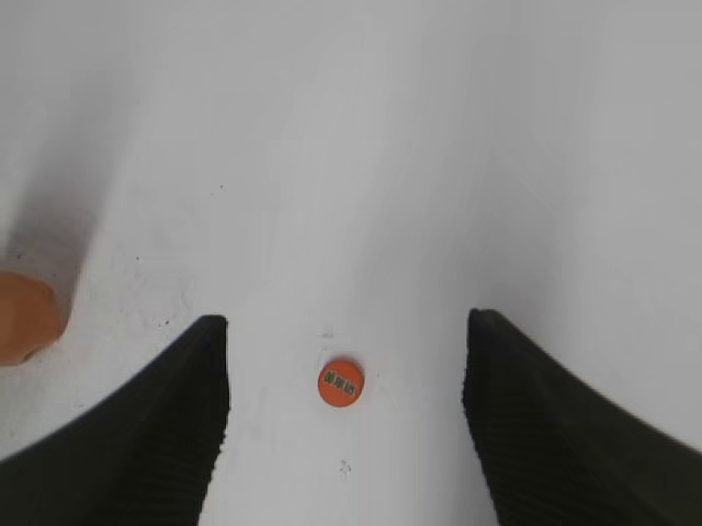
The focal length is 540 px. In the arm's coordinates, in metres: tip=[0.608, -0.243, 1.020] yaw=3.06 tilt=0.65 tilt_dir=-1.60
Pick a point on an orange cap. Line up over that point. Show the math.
Orange cap: at (340, 382)
Spot straight below the gripper: (355, 360)
Gap right in the image ≈ -0.010 m
Gap up in the image ≈ -0.014 m
Image right, in the arm's axes = (cos(yaw), sin(yaw)) = (cos(3.06), sin(3.06)) = (-0.997, 0.082)
Image up, in the arm's axes = (-sin(yaw), cos(yaw)) = (-0.082, -0.997)
Move = gap right · image right + gap up · image up = -0.010 · (-0.997, 0.082) + (-0.014) · (-0.082, -0.997) = (0.011, 0.013) m
New position = tip + move = (0.608, -0.243) + (0.011, 0.013) = (0.619, -0.230) m
Distance to move = √(0.011² + 0.013²) = 0.017 m
Lined up already (within 0.02 m)? 0.017 < 0.02, so yes
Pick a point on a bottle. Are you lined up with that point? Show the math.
Bottle: at (30, 320)
Spot straight below the gripper: (355, 360)
Gap right in the image ≈ -0.202 m
Gap up in the image ≈ 0.026 m
Image right, in the arm's axes = (cos(yaw), sin(yaw)) = (cos(3.06), sin(3.06)) = (-0.997, 0.082)
Image up, in the arm's axes = (-sin(yaw), cos(yaw)) = (-0.082, -0.997)
Move = gap right · image right + gap up · image up = -0.202 · (-0.997, 0.082) + 0.026 · (-0.082, -0.997) = (0.199, -0.042) m
New position = tip + move = (0.608, -0.243) + (0.199, -0.042) = (0.807, -0.285) m
Distance to move = √(0.199² + (-0.042)²) = 0.203 m
Lined up (within 0.02 m)? 0.203 ≥ 0.02, so no
